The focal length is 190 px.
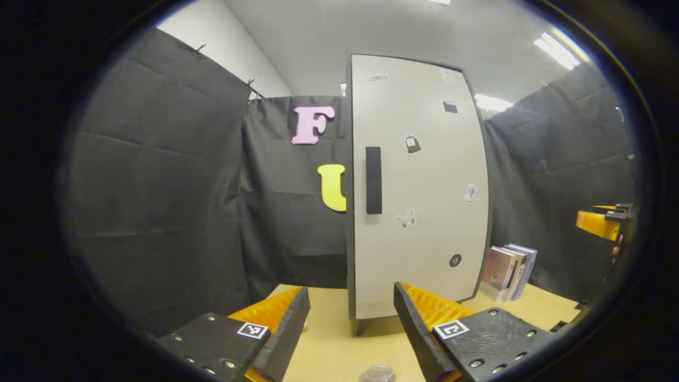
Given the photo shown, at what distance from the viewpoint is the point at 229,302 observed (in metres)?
0.732

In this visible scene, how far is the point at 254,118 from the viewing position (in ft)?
3.964

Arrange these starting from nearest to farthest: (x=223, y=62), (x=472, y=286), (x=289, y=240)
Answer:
(x=472, y=286), (x=289, y=240), (x=223, y=62)

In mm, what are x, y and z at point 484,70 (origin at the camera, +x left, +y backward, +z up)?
(-1974, -1510, 1874)

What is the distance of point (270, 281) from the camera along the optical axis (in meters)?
0.979

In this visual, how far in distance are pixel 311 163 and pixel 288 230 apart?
1.652 ft

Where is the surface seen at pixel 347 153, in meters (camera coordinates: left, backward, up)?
(-0.019, -0.439, 0.101)

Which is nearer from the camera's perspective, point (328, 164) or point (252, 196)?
point (252, 196)

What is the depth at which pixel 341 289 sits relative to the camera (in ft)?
2.700

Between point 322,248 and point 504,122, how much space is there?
194.6 cm

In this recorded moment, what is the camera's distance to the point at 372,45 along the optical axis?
1.817 metres

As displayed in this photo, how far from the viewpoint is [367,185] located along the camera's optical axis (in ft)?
1.338

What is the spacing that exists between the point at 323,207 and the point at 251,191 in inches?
17.51

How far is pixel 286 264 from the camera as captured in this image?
99.0 centimetres

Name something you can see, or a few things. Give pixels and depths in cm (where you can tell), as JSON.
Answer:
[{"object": "black rectangular bar handle", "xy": [373, 180], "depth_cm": 40.7}, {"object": "tall white flat-panel cabinet door", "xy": [420, 191], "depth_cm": 42.8}, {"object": "pale wood-grain table", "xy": [330, 352]}]

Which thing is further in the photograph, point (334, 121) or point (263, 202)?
point (334, 121)

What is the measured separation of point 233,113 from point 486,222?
1469 millimetres

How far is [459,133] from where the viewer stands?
43.5 cm
